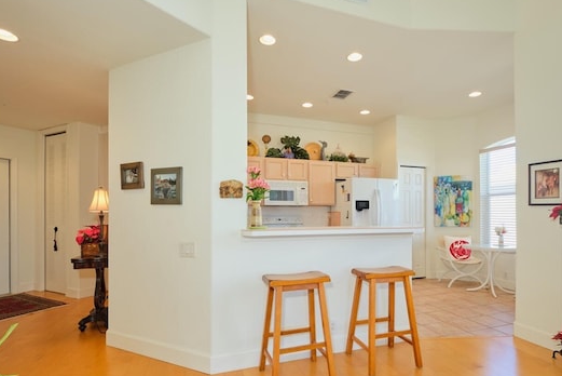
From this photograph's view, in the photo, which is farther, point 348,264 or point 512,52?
point 512,52

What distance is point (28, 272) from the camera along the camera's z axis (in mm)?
5495

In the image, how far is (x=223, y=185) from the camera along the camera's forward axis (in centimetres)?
260

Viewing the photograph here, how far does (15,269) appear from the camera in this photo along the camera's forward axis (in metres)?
5.36

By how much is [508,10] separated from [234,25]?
2638 millimetres

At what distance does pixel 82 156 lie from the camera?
513 cm

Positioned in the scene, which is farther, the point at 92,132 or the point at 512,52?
the point at 92,132

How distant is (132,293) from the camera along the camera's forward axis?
303 cm

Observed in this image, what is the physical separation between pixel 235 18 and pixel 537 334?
375 cm

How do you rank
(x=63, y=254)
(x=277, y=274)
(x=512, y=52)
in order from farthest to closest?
(x=63, y=254) → (x=512, y=52) → (x=277, y=274)

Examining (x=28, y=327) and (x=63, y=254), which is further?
(x=63, y=254)

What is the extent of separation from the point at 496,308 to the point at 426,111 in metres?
3.24

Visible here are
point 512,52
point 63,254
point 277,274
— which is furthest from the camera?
point 63,254

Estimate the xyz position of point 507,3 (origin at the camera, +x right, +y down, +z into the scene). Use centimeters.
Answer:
(220, -178, 315)

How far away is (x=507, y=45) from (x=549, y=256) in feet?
7.13

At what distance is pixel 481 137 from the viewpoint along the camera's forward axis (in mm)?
5575

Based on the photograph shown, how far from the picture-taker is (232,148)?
2.66 metres

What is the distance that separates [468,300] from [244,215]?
3513 mm

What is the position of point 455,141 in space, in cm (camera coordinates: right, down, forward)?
(318, -85, 589)

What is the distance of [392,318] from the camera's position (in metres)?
2.80

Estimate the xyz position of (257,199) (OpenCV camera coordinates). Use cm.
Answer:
(-18, 9, 267)

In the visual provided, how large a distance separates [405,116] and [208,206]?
4467mm

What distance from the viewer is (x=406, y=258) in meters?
3.03
